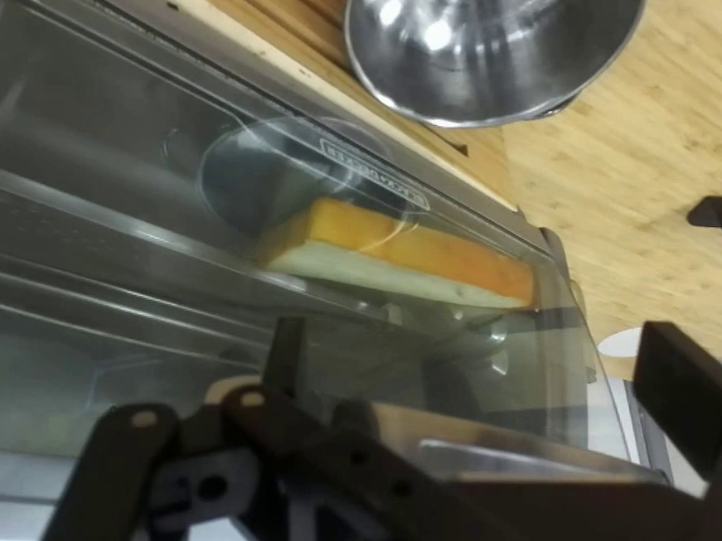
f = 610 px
Does pixel (532, 65) lie farther from the camera than pixel (718, 71)? Reply YES or NO. NO
Which one is farther, camera-wise: pixel (296, 362) or pixel (532, 390)? pixel (532, 390)
Which one is more in the foreground, pixel (654, 234) or pixel (574, 314)? pixel (574, 314)
is the camera less than 2.2 in away from pixel (313, 522)
Reply YES or NO. NO
Any idea how far pixel (296, 362) is from pixel (654, 234) in inches? 17.7 in
Work out how far pixel (532, 390) is from pixel (574, 314). Measure in inches. 2.1 in
